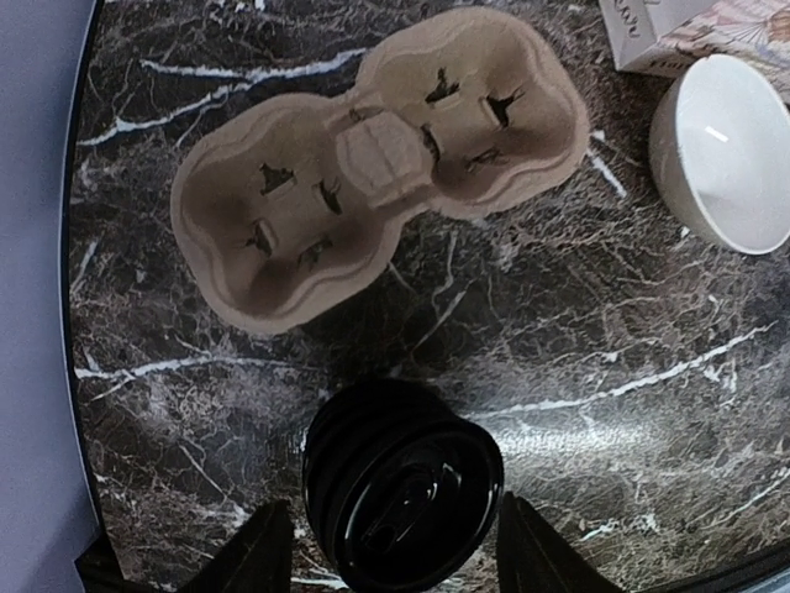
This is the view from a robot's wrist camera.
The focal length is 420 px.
Pushing it away from the image centre, which direction does the white bowl at (x=720, y=132) go: right or left?
Answer:
Right.
Relative to the gripper, which way, right or left in the camera view, is the brown cup carrier's sideways misalignment?
Answer:
Right.
